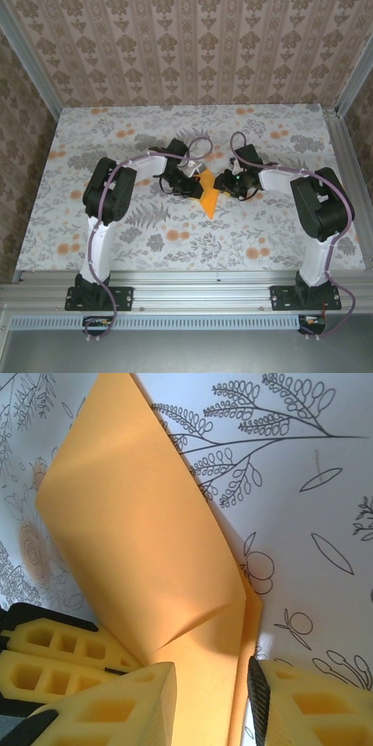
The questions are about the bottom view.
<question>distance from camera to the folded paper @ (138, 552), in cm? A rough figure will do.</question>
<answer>Approx. 13 centimetres.</answer>
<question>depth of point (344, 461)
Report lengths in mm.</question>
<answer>Approx. 67 millimetres.</answer>
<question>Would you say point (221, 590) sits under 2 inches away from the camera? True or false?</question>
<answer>False.</answer>
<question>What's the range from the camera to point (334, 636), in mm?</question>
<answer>Approx. 79 millimetres.</answer>
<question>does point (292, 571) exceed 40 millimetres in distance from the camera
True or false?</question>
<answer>True.</answer>
